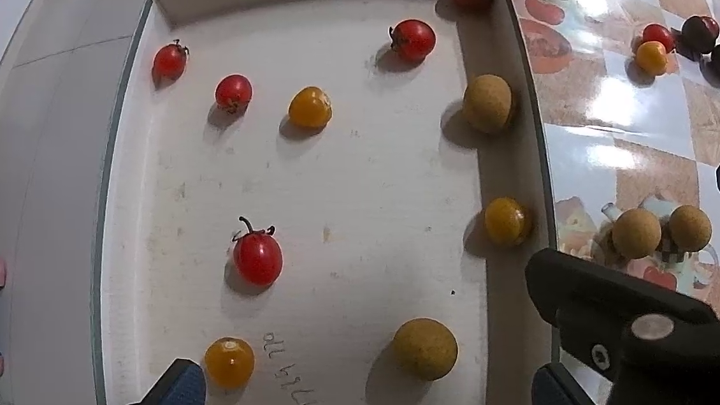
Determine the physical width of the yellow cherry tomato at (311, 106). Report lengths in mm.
21
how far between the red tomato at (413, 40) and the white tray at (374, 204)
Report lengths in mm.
85
